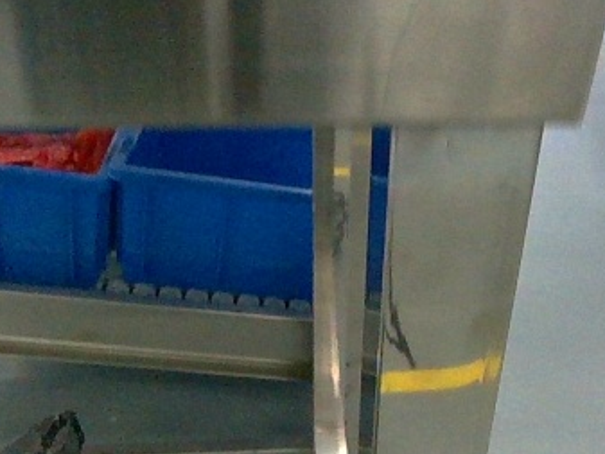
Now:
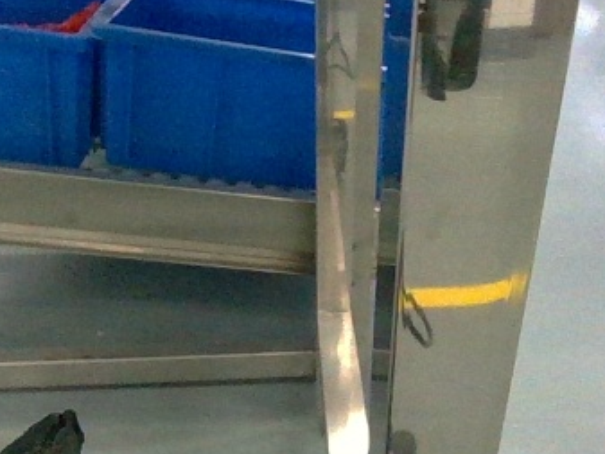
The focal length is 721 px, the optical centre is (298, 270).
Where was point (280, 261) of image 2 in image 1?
[280, 368]
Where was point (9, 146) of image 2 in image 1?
[34, 268]
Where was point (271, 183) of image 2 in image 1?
[272, 294]
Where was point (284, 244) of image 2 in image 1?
[283, 355]
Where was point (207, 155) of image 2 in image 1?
[213, 273]
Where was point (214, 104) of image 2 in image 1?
[220, 232]
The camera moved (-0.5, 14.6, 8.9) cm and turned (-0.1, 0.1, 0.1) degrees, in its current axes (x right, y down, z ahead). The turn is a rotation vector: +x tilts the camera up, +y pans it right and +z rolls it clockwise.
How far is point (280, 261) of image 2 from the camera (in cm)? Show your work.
Match in image 1: (280, 368)
Lens distortion: small
Without the rotation = (280, 368) rotated by (0.1, -0.1, -0.1) degrees = (279, 367)
Shift in y = 367 - 261 = 106 px
Pixels from centre = 367 - 270 = 97 px
Depth = (focal length × move down - pixels from centre × move ahead) / shift = (721 × 14.6 - 97 × 8.9) / 106 = (10526.6 - 863.3) / 106 = 9663.3 / 106 = 91.2 cm
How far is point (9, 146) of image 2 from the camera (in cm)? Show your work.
Match in image 1: (34, 268)
Lens distortion: small
Without the rotation = (34, 268) rotated by (0.1, -0.1, -0.1) degrees = (33, 267)
Shift in y = 267 - 146 = 121 px
Pixels from centre = 267 - 270 = -3 px
Depth = (focal length × move down - pixels from centre × move ahead) / shift = (721 × 14.6 - (-3) × 8.9) / 121 = (10526.6 - (-26.7)) / 121 = 10553.3 / 121 = 87.2 cm
